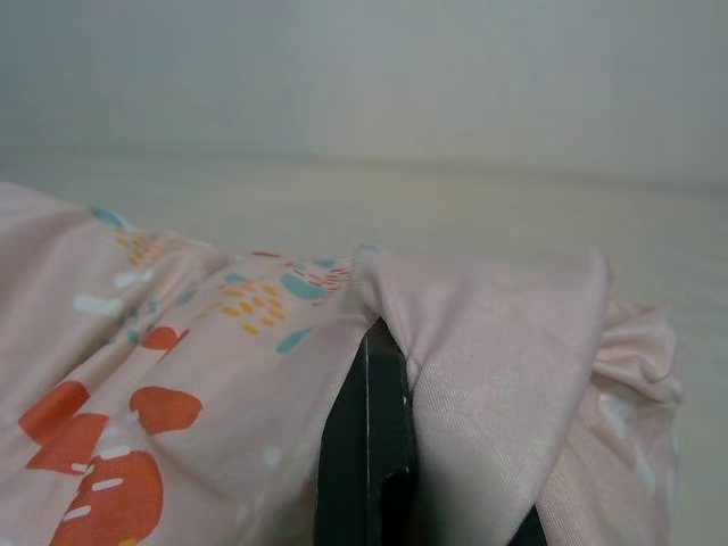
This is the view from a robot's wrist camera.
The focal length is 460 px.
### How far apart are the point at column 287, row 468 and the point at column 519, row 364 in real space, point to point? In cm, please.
It's about 4.8 cm.

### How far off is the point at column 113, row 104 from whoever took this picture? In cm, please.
85.1 cm, roughly.

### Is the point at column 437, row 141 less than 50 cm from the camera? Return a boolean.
False

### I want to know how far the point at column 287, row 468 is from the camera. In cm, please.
8.9 cm, roughly.

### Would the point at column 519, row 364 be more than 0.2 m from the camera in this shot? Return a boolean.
False

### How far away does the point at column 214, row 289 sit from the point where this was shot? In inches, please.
About 8.3 in.

